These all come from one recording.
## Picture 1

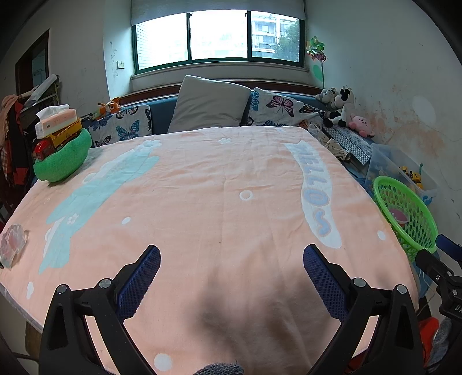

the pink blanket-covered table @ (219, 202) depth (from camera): 0.317 meters
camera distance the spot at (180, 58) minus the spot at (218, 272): 1.324 meters
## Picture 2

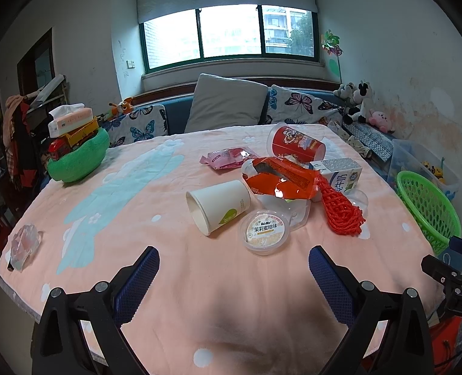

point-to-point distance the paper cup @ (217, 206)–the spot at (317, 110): 1.240 meters
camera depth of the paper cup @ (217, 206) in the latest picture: 0.257 meters
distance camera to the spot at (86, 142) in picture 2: 0.425 meters
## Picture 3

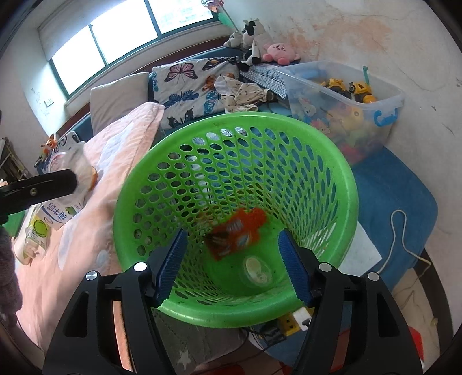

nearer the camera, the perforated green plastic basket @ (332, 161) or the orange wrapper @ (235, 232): the perforated green plastic basket
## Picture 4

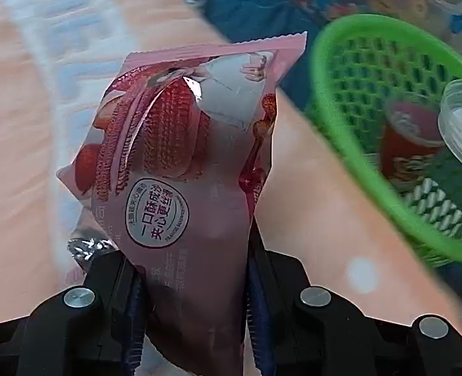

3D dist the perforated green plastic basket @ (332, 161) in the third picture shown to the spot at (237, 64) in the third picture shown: 1.148 meters
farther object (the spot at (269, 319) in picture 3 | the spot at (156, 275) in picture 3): the spot at (269, 319) in picture 3
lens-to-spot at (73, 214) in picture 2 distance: 0.344 meters
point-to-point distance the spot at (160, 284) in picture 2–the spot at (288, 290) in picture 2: 0.165 meters
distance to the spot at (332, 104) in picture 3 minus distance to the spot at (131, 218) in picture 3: 0.242 meters
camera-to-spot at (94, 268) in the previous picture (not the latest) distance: 0.147 meters
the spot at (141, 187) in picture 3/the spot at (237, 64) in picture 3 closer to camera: the spot at (141, 187) in picture 3
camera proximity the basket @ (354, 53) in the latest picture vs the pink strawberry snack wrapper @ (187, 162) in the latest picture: the pink strawberry snack wrapper
